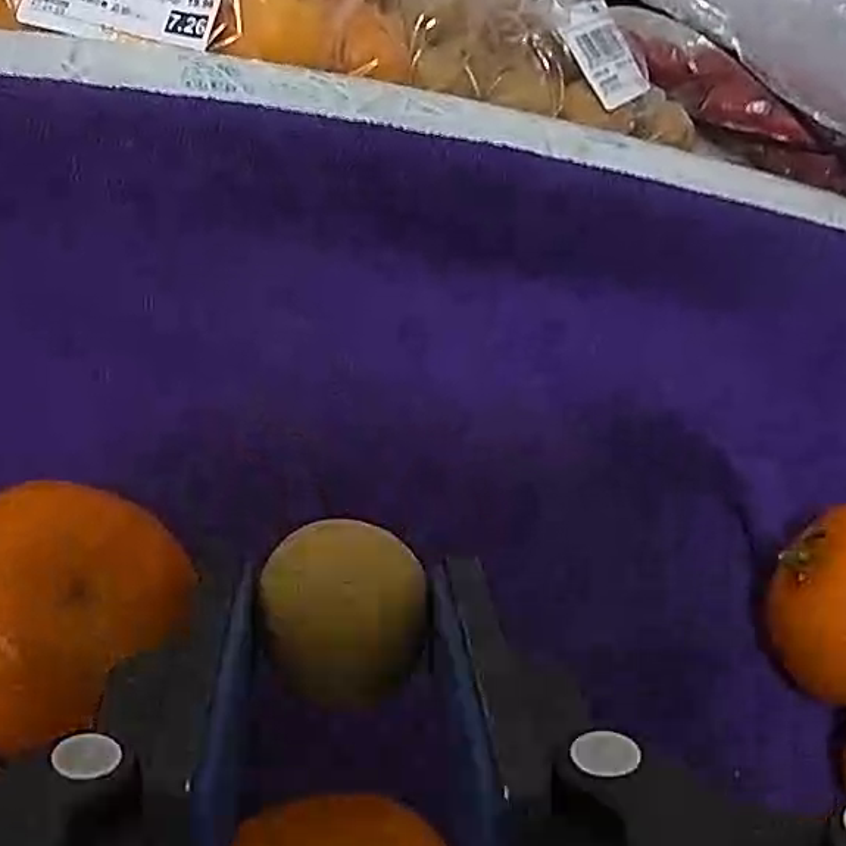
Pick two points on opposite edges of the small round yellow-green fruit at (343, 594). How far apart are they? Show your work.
Real span ≈ 2.4 cm
Edges: (343, 520), (343, 706)
Span in pixels = 706 − 520 = 186 px
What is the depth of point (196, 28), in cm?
23.8
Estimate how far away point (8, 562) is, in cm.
10.9
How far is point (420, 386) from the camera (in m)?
0.196
